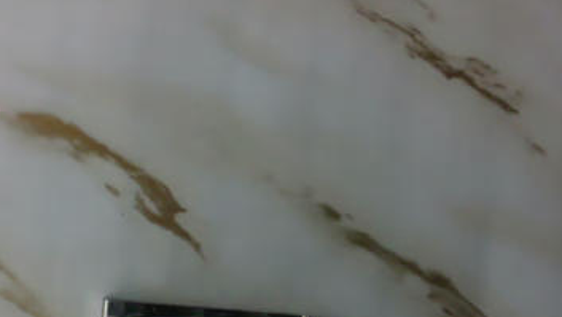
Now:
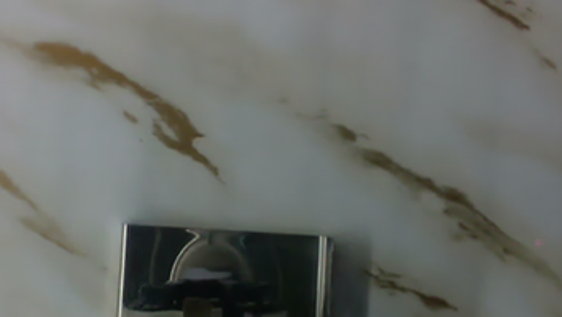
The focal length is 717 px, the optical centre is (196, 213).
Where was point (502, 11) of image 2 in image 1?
[491, 95]
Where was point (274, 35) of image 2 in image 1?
[259, 112]
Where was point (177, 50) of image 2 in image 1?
[161, 123]
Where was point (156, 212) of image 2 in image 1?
[136, 288]
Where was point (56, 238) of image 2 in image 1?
[35, 310]
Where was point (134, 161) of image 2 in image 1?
[115, 235]
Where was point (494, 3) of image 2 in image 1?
[483, 87]
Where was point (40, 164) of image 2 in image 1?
[20, 235]
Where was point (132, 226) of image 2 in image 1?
[113, 302]
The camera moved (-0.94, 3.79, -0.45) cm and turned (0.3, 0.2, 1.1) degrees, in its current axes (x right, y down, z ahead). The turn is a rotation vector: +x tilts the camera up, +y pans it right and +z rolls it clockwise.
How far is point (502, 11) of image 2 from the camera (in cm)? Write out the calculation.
Match in image 1: (491, 95)
Lens distortion: small
Corrected for the turn = (491, 95) rotated by (-0.3, -0.2, -1.1) degrees = (486, 93)
Disparity in y = 93 - 11 = 82 px
Pixels from centre = 93 - 213 = -120 px
Depth = (focal length · move down - pixels from centre · move ahead) / disparity = (717 · 3.79 - (-120) · (-0.45)) / 82 = (2717.43 - 54) / 82 = 2663.43 / 82 = 32.5 cm
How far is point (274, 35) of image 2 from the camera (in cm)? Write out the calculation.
Match in image 1: (259, 112)
Lens distortion: small
Corrected for the turn = (259, 112) rotated by (-0.3, -0.2, -1.1) degrees = (255, 115)
Disparity in y = 115 - 35 = 80 px
Pixels from centre = 115 - 213 = -98 px
Depth = (focal length · move down - pixels from centre · move ahead) / disparity = (717 · 3.79 - (-98) · (-0.45)) / 80 = (2717.43 - 44.1) / 80 = 2673.33 / 80 = 33.4 cm
